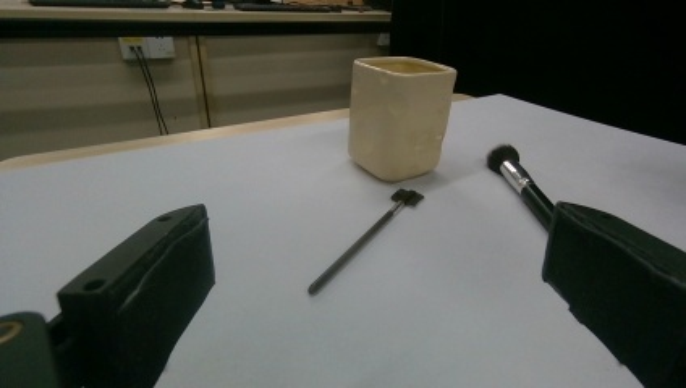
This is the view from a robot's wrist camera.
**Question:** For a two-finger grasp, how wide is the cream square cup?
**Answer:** ~3.7 inches

